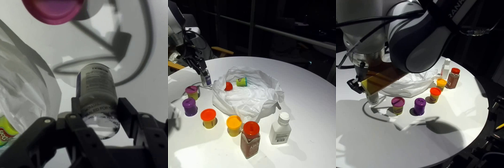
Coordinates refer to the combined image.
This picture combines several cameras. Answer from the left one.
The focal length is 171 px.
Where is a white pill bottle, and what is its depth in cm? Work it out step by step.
Position in the image: (97, 81)
Endpoints: (89, 63), (106, 138)
Size in pixels = √((106 − 89)² + (138 − 63)²) = 77 px
Physical size ≈ 8.8 cm
Distance from the camera = focal length × physical size / size in pixels = 171 × 8.8 / 77 = 19.5 cm
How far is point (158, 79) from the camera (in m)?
0.217
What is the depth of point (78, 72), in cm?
21.4
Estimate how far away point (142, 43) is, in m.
0.193
